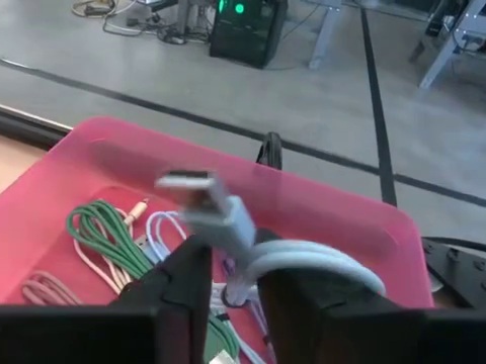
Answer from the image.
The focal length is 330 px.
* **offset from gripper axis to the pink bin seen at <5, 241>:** Left by 0.14 meters, down by 0.05 meters.
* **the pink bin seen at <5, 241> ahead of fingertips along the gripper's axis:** 0.08 meters.
